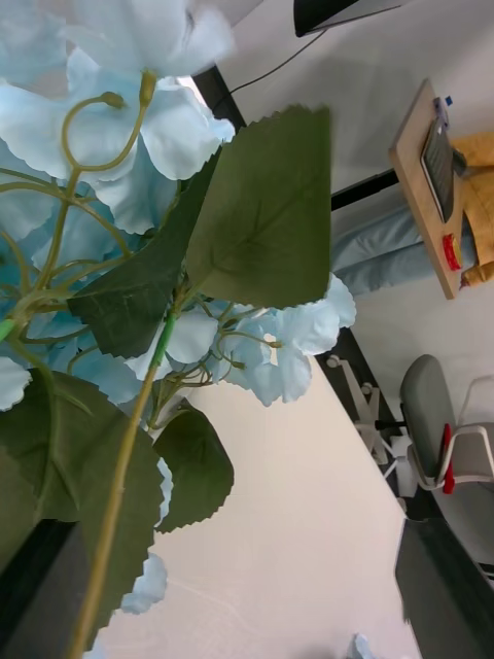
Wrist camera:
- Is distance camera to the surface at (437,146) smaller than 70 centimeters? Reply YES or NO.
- NO
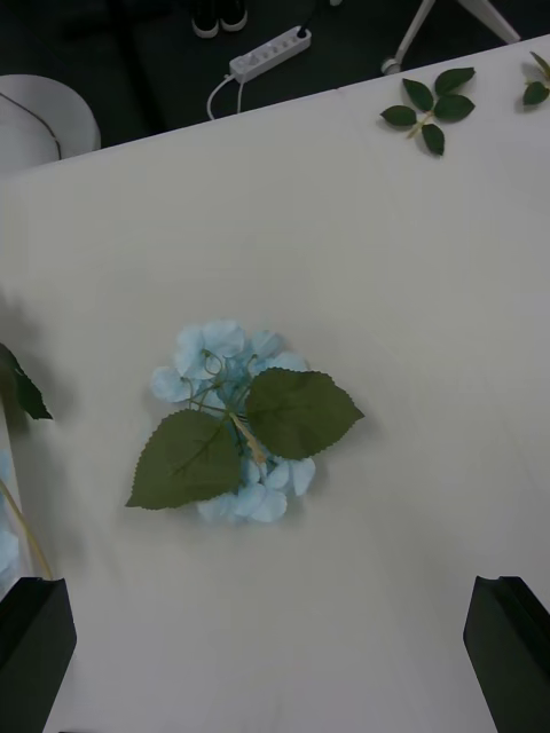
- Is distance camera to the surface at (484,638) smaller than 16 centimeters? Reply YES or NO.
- YES
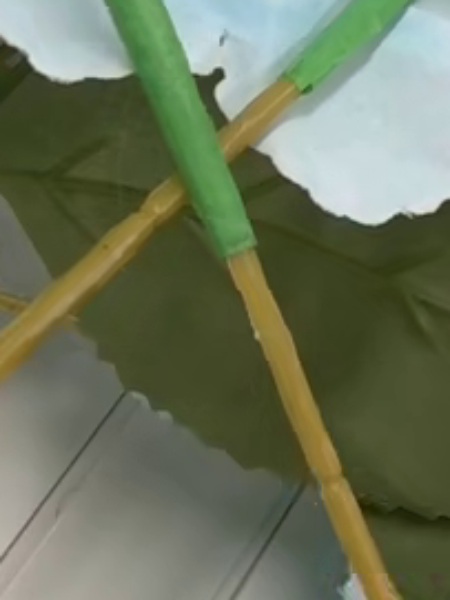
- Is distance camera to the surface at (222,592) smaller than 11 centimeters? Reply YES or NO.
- NO
